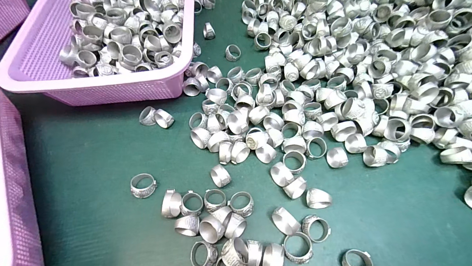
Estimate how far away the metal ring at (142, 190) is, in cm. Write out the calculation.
Endpoints: (129, 185), (157, 185)
True size ≈ 3.1 cm
Size in the image = 157 - 129 = 28 px
Focal length ≈ 230 px
Distance from the camera = focal length · true size / size in the image = 230 · 3.1 / 28 = 25.5 cm
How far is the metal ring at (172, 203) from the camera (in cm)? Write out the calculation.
Endpoints: (171, 189), (171, 217)
True size ≈ 3.0 cm
Size in the image = 217 - 189 = 28 px
Distance from the camera = focal length · true size / size in the image = 230 · 3.0 / 28 = 24.6 cm
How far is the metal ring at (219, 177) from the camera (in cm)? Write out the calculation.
Endpoints: (214, 166), (226, 185)
True size ≈ 2.5 cm
Size in the image = √((226 - 214)² + (185 - 166)²) = 22 px
Distance from the camera = focal length · true size / size in the image = 230 · 2.5 / 22 = 26.1 cm
